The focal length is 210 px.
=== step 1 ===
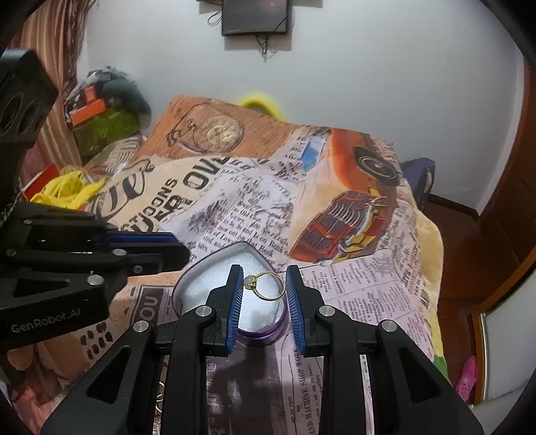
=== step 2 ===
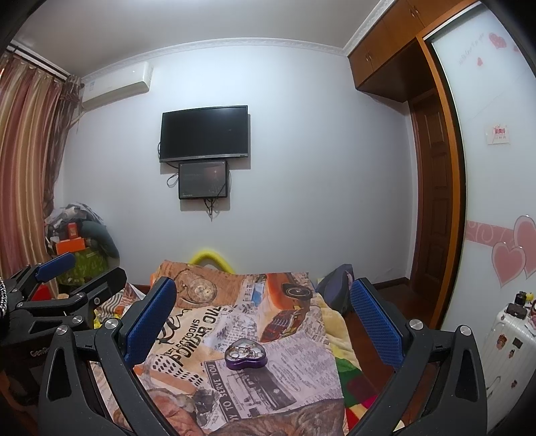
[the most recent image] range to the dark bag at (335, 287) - 150 centimeters.
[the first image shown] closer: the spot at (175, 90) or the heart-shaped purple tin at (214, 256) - The heart-shaped purple tin at (214, 256).
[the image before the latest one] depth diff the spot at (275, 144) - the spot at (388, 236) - 28 centimeters.
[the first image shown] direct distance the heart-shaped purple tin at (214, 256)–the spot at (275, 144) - 43 centimeters.
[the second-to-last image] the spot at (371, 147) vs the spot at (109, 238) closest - The spot at (109, 238).
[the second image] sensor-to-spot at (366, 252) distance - 177 centimeters.
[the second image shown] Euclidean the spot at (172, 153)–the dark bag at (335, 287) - 167 centimeters.
